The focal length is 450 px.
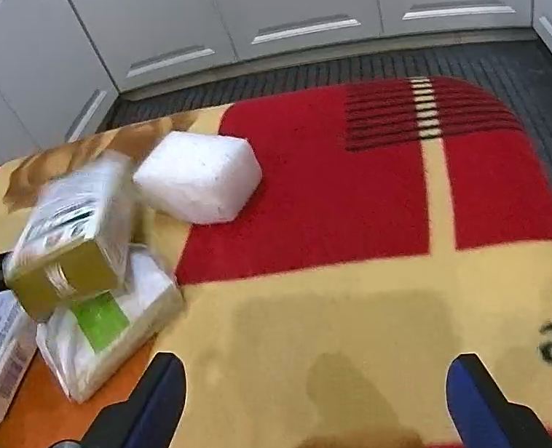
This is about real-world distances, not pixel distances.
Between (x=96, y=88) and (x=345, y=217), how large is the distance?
4.550ft

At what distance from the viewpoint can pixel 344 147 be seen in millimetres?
252

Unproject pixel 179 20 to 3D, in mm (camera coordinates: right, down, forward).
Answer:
(-304, -630, 1267)

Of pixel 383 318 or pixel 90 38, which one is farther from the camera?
pixel 90 38

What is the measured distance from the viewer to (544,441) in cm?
7.0

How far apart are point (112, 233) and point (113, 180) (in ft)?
0.122

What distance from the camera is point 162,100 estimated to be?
145.2cm

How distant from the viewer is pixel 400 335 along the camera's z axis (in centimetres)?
16.9

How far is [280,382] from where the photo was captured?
171 mm

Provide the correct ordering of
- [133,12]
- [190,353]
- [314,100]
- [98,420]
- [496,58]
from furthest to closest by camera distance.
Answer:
[133,12] > [496,58] > [314,100] > [190,353] > [98,420]

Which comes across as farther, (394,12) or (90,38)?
(90,38)

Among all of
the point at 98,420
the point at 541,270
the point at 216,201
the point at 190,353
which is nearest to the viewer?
the point at 98,420

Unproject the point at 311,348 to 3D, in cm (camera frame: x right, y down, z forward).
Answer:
(1.4, 5.0, 17.7)

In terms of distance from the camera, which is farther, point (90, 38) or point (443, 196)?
point (90, 38)

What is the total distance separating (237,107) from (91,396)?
213 millimetres

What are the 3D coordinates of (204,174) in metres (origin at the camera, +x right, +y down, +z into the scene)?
(-0.036, -0.025, 0.223)

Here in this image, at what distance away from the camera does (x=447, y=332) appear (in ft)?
0.536

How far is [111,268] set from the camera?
0.614ft

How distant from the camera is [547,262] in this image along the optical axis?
0.549ft

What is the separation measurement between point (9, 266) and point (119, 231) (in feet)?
0.190

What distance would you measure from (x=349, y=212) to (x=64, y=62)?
1.291 metres

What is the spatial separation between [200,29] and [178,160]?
1213mm

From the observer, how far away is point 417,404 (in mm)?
149
